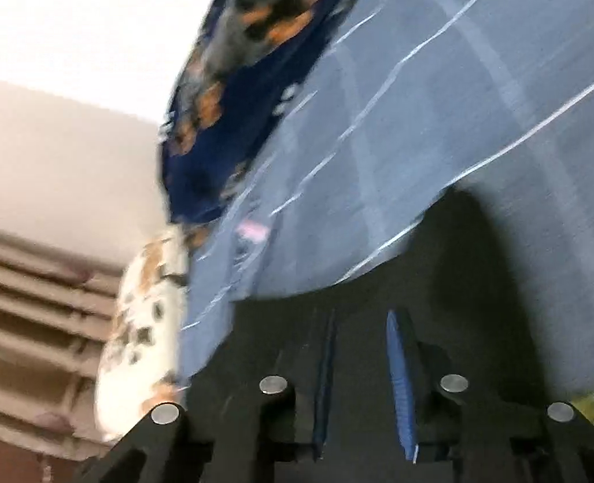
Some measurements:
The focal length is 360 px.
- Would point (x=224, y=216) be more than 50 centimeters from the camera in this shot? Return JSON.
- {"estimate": true}
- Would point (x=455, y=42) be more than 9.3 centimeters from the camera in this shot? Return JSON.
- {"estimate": true}
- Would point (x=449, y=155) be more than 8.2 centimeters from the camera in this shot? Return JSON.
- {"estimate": true}
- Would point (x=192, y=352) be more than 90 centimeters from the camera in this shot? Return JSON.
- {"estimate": false}
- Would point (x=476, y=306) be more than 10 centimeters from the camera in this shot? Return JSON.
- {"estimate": true}
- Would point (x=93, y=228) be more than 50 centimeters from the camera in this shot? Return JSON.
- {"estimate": true}
